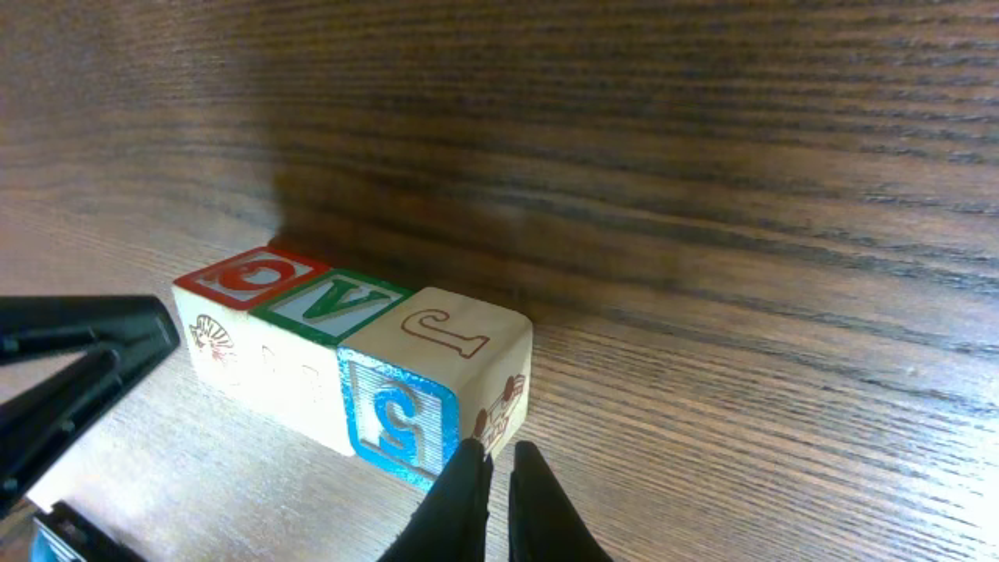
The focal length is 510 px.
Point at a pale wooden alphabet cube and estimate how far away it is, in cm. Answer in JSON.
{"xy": [434, 361], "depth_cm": 9.6}
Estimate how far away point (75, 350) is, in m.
0.122
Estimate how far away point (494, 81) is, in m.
0.097
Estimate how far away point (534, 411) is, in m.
0.123
